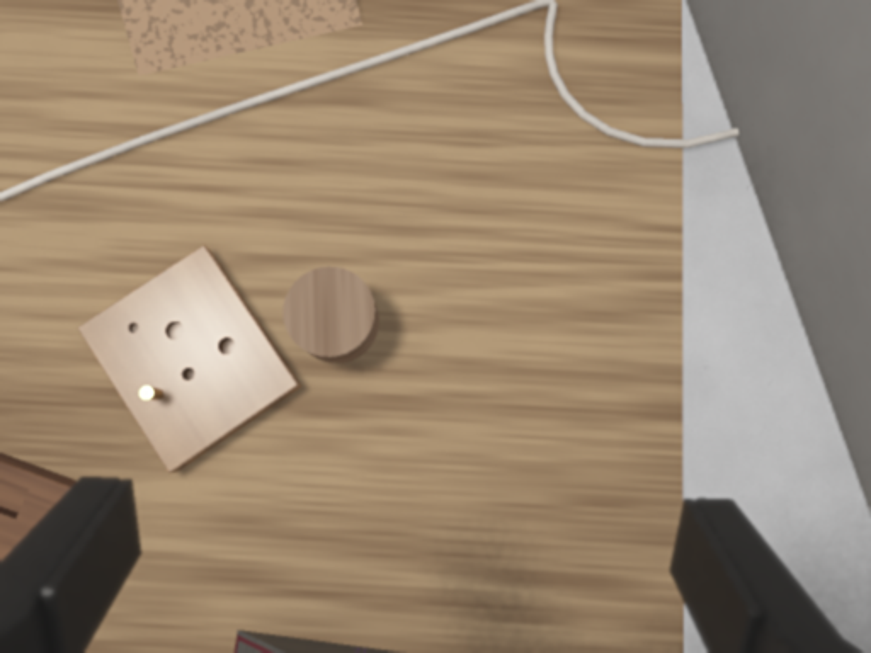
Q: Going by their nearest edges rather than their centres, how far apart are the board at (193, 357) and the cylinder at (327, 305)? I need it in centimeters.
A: 0.9 centimetres.
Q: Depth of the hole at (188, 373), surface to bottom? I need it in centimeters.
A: 0.6 centimetres.
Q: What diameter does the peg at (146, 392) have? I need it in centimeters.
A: 0.5 centimetres.
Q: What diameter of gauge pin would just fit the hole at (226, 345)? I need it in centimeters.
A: 0.7 centimetres.
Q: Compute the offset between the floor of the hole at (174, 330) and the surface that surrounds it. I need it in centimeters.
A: 0.4 centimetres.
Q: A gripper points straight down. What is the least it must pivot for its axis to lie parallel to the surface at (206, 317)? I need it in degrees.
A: 90°.
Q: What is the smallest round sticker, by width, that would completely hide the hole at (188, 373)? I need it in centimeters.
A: 0.5 centimetres.
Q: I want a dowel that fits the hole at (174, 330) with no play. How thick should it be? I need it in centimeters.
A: 0.8 centimetres.
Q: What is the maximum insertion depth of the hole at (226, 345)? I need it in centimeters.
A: 0.7 centimetres.
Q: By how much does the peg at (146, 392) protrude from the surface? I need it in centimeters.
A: 1.1 centimetres.
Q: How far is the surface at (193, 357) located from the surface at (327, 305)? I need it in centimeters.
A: 5.9 centimetres.
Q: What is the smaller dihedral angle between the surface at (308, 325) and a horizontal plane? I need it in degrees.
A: 0°.
